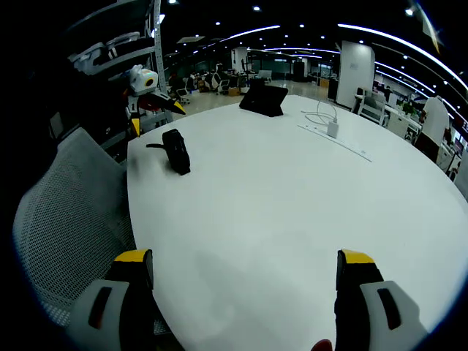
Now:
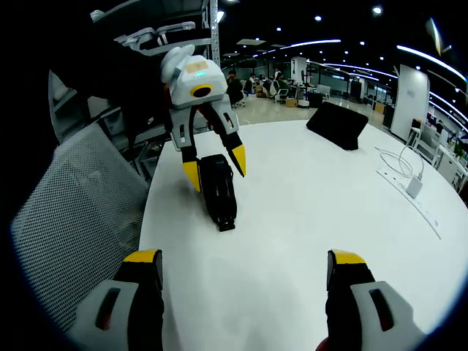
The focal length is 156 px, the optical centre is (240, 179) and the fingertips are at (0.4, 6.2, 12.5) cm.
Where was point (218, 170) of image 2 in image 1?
[175, 139]
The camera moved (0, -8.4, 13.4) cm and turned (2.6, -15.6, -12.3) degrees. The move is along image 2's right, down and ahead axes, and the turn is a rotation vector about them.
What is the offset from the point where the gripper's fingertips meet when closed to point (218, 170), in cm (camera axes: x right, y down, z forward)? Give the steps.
Same point in image 1: (175, 139)
Lens distortion: too large to triangulate
Estimated depth ≈ 20.7 cm
Right of the camera = (x − centre x) × depth / focal length = (218 − 240) × 20.7 / 156 = -2.9 cm
Down from the camera = (y − centre y) × depth / focal length = (170 − 179) × 20.7 / 156 = -1.2 cm
Offset = (right, down, depth) − fingertips = (-2.9, -1.2, 20.7) − (0.4, 6.2, 12.5) = (-3.3, -7.4, 8.2) cm
Between the fingers? no
